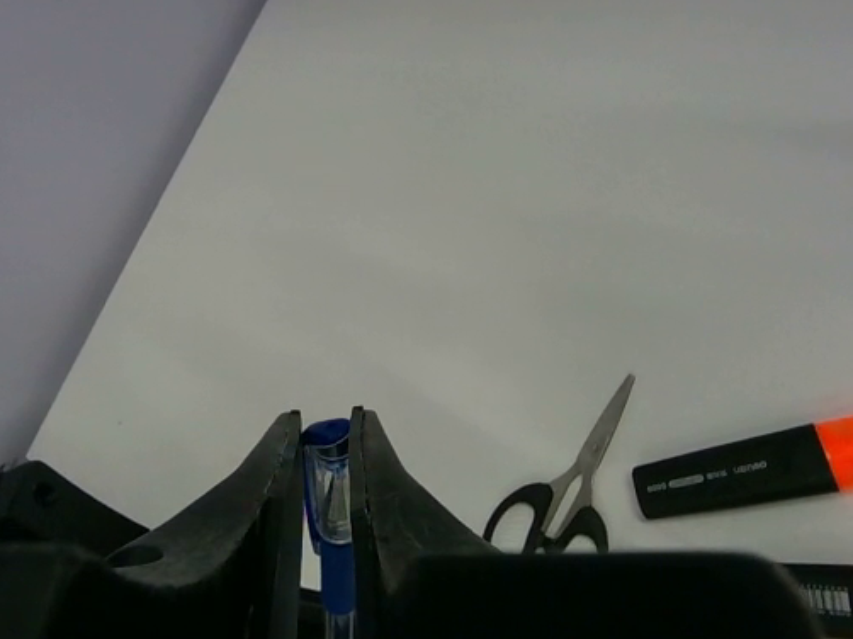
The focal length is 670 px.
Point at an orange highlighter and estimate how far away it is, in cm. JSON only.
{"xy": [843, 454], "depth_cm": 25.1}
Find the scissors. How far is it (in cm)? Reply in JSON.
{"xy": [581, 522], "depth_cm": 31.0}
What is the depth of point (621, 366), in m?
0.33
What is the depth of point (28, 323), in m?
0.60
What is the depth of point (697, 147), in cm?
34.3
